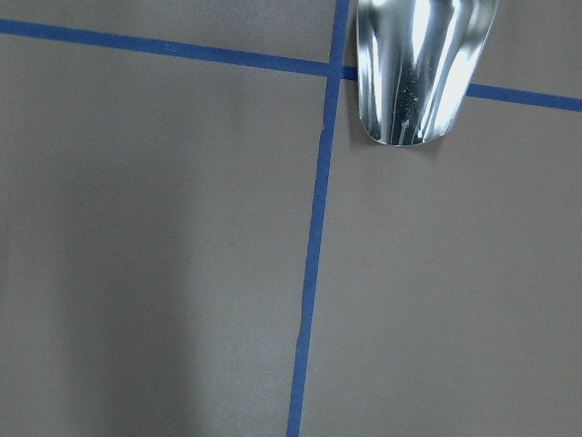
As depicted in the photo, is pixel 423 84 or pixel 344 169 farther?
pixel 344 169

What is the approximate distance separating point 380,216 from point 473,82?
12.6cm

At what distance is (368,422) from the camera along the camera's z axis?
14.34 inches

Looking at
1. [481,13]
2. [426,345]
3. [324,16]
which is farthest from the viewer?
[426,345]

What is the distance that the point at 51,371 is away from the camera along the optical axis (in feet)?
1.123

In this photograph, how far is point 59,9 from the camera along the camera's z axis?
1.067 ft

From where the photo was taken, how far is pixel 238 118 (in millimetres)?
339

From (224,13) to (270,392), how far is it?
11.30 inches

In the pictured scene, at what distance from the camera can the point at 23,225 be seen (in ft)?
1.093

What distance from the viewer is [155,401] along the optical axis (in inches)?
13.77

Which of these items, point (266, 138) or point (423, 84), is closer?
point (423, 84)

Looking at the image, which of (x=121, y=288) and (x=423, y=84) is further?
(x=121, y=288)

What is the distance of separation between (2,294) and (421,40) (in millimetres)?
349

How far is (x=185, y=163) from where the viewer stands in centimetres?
33.9

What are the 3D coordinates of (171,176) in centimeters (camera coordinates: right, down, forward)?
(-8.8, -3.1, 33.9)

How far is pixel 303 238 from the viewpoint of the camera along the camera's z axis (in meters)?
0.349

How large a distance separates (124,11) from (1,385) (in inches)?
11.32

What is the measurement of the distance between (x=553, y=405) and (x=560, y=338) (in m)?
0.058

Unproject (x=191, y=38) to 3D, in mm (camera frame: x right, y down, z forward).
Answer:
(-72, -131, 333)

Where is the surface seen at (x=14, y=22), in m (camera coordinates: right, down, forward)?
(-0.194, -0.137, 0.324)

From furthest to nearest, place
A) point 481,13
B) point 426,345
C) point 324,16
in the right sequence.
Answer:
point 426,345 > point 324,16 > point 481,13

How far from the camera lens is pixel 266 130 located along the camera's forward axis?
0.342 metres

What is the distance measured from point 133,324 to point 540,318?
0.323 metres
